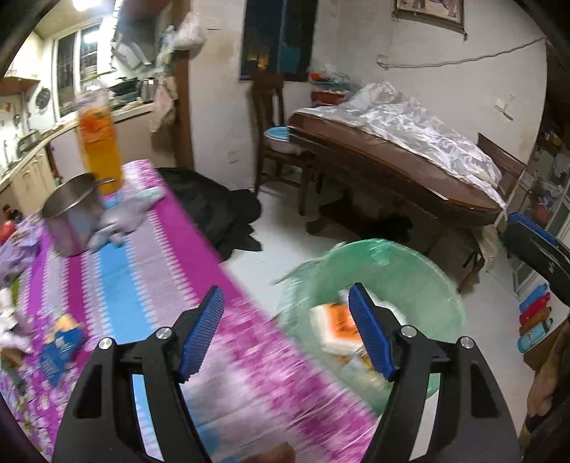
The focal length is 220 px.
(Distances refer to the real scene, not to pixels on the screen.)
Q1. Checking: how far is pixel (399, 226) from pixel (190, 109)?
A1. 1.446 meters.

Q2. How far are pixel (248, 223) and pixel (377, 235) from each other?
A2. 0.807 meters.

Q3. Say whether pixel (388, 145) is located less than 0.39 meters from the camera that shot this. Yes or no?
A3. No.

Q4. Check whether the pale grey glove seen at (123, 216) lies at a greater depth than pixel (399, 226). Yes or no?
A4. No.

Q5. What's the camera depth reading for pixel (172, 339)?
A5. 0.068 meters.

